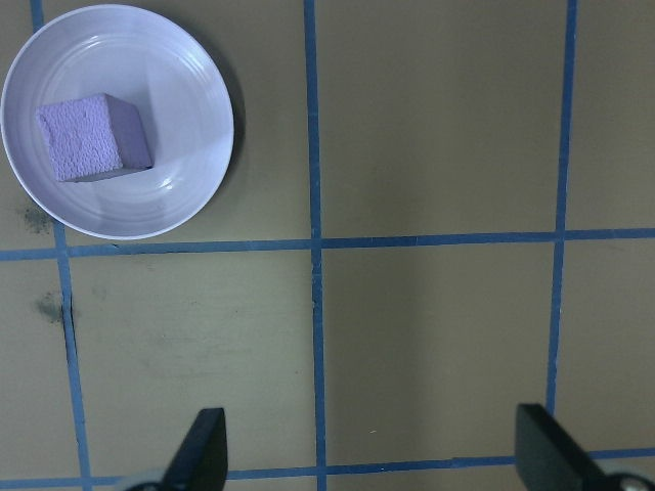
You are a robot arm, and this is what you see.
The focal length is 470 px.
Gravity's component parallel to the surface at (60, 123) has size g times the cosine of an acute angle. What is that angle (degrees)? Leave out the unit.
87
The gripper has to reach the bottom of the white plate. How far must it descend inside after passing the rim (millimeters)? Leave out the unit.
22
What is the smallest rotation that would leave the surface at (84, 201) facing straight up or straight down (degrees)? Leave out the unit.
21
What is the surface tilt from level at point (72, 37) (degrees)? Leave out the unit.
40
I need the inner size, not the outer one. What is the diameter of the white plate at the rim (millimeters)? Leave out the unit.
190
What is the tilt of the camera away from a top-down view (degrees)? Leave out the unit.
9
